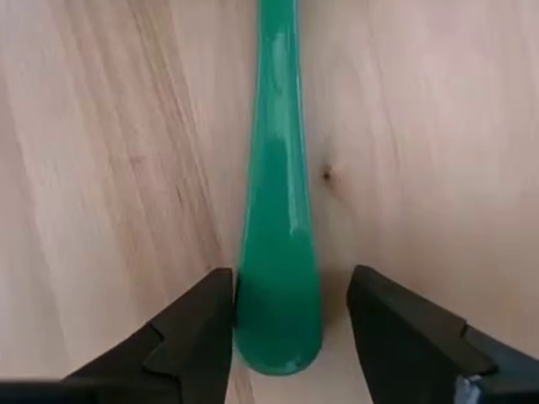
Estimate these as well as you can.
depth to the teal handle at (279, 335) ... 4 in
